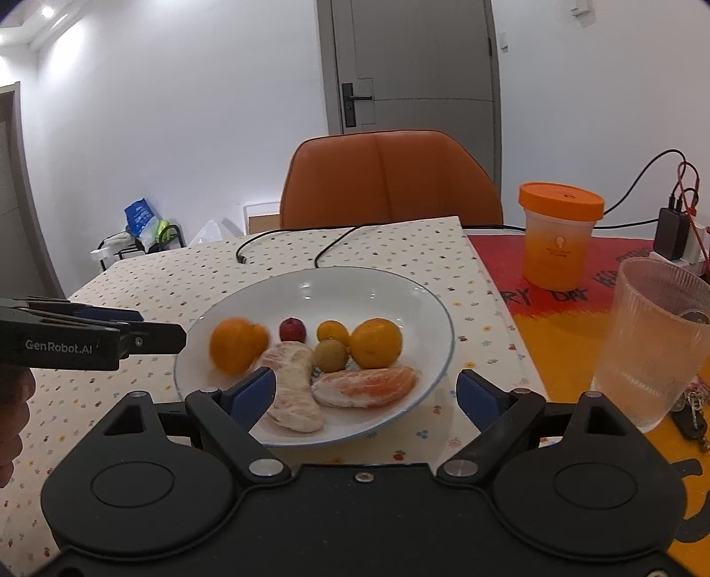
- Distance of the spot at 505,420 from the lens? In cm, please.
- 7.4 cm
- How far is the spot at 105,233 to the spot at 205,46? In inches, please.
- 57.6 in
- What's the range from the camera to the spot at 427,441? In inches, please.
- 7.4 in
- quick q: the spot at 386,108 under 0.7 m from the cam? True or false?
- false
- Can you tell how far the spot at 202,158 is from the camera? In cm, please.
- 161.4 cm
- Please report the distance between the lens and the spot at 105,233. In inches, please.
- 72.0 in
